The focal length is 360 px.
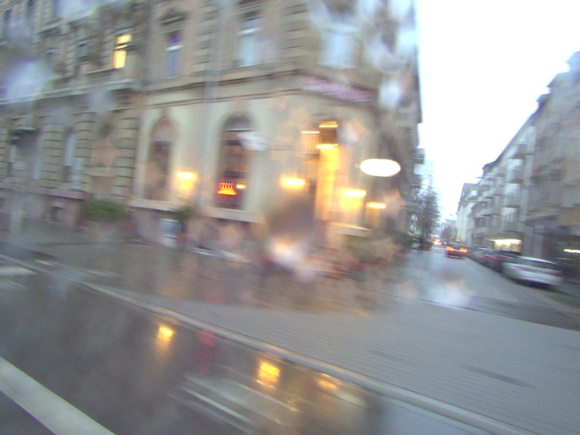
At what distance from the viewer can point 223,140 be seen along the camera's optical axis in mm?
13367

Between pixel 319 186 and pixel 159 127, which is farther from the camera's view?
pixel 159 127

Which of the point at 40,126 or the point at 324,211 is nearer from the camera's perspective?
the point at 324,211

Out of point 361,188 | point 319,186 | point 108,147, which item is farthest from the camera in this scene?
point 108,147

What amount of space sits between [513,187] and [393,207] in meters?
29.9

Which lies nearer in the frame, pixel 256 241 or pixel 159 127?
pixel 256 241

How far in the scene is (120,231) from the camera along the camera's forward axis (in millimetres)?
14881

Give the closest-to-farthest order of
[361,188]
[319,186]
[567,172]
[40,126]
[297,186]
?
[297,186], [361,188], [319,186], [40,126], [567,172]

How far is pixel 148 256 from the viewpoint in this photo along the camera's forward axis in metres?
10.7

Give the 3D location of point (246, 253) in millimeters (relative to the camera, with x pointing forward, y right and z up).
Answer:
(12318, -1506, -1206)

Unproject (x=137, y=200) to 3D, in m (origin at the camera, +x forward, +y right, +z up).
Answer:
(15.56, -6.64, 0.70)

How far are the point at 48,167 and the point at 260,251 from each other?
15884 mm

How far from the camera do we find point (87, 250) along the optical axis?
10.8m

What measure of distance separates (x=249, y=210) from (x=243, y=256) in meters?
1.53

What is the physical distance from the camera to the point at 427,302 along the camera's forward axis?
10264mm

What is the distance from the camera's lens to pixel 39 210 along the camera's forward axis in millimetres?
19336

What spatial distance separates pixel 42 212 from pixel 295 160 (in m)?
15.5

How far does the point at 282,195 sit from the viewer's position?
11.6 metres

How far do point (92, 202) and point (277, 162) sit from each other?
8336 millimetres

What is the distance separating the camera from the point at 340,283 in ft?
34.9

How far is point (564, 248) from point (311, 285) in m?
24.1

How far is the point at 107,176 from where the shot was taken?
55.6 feet

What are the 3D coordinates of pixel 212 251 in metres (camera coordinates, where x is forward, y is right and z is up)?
(13.15, -2.86, -1.21)
